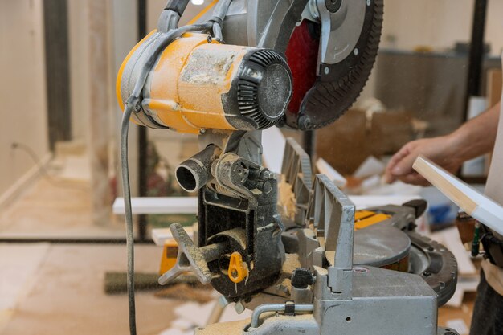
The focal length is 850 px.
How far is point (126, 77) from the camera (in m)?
1.217
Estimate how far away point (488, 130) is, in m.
1.641
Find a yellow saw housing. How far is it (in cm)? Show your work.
Pixel: (206, 85)
Endpoints: (118, 80), (290, 90)
Size in the image = √((290 - 118)² + (90 - 80)²) = 172 px
True size ≈ 23.4 cm
Distance from the camera = focal length × true size / size in the image = 850 × 23.4 / 172 = 115.6 cm
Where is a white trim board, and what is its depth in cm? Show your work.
Pixel: (192, 202)
Endpoints: (112, 207), (419, 198)
Size in the image = √((419 - 112)² + (207 - 198)²) = 307 px
True size ≈ 60.6 cm
Distance from the camera = focal length × true size / size in the image = 850 × 60.6 / 307 = 167.8 cm
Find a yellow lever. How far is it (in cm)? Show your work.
Pixel: (237, 268)
Endpoints: (235, 251), (239, 282)
Size in the image = √((239 - 235)² + (282 - 251)²) = 31 px
True size ≈ 4.4 cm
Distance from the camera = focal length × true size / size in the image = 850 × 4.4 / 31 = 120.6 cm
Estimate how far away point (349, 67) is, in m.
1.367
